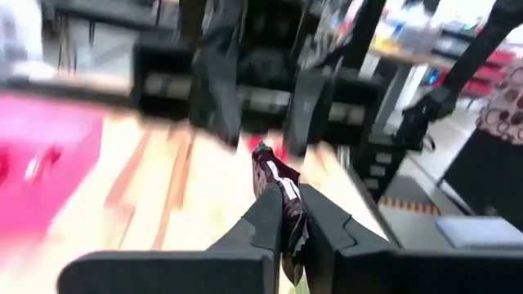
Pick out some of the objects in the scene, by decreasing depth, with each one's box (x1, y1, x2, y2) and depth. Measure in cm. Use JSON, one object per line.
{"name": "pink tray", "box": [0, 95, 104, 234], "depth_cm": 36.1}
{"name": "red shiny object", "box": [24, 146, 61, 185], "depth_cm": 33.8}

